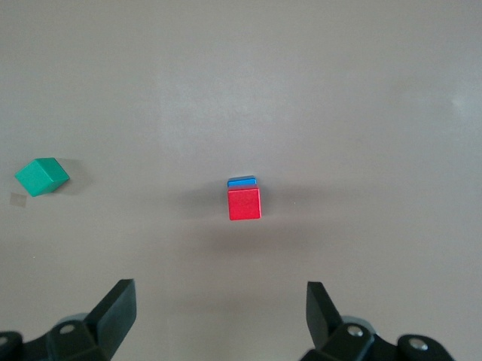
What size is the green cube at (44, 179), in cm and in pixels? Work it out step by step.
True span ≈ 5.9 cm
Endpoints: (31, 162), (53, 190)
Span in pixels = √((53 - 31)² + (190 - 162)²) = 36 px
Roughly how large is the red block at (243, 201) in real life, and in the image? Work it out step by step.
True span ≈ 5.1 cm
Endpoints: (243, 186), (245, 219)
Span in pixels = √((245 - 243)² + (219 - 186)²) = 33 px
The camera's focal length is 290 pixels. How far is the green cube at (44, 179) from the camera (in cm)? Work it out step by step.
Distance = focal length · true span / span in pixels = 290 · 5.9 / 36 = 47.5 cm
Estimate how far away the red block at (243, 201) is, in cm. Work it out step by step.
Distance = focal length · true span / span in pixels = 290 · 5.1 / 33 = 44.8 cm
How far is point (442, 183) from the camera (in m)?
0.554
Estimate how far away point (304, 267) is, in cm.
57.3
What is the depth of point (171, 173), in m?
0.547
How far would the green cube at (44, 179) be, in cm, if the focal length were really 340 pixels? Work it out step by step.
Distance = focal length · true span / span in pixels = 340 · 5.9 / 36 = 55.7 cm
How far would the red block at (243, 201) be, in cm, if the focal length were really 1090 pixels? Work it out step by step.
Distance = focal length · true span / span in pixels = 1090 · 5.1 / 33 = 168.5 cm
